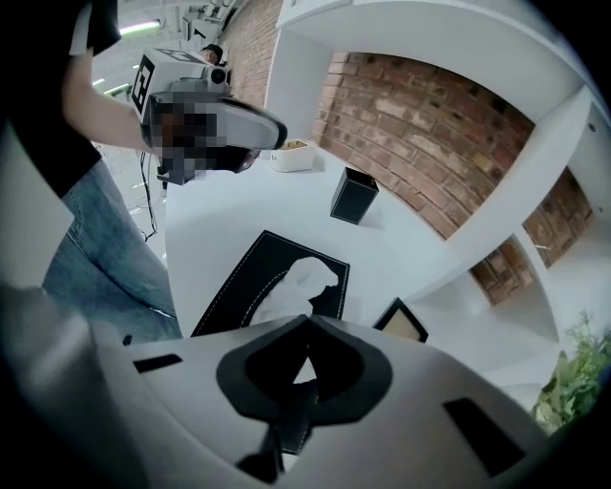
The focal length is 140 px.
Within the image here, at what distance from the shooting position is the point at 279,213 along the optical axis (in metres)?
0.366

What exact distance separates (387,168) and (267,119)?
0.516m

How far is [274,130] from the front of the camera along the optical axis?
93 mm

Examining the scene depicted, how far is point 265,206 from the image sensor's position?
1.221 ft

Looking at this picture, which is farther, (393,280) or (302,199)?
(302,199)

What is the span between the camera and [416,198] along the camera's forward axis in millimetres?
410

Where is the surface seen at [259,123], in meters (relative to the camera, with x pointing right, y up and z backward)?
(-0.037, 0.091, -0.086)

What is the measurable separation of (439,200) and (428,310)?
33.8cm

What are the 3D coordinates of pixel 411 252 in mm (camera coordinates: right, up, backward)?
(309, -23, -375)

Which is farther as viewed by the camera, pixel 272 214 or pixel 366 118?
pixel 366 118

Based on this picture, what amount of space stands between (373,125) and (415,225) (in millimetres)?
395

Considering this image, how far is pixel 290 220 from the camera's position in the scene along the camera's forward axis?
35.8cm

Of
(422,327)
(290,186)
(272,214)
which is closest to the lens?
(422,327)

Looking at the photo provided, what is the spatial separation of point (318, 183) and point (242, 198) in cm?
26.4

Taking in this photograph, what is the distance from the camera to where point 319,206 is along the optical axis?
41.3 centimetres

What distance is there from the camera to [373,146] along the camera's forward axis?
17.90 inches

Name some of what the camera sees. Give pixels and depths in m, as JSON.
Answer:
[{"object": "black tissue box", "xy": [234, 287], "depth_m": 0.130}, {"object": "small black square holder", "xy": [353, 197], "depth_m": 0.337}, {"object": "white tissue", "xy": [305, 279], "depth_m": 0.144}]

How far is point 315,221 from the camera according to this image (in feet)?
1.226
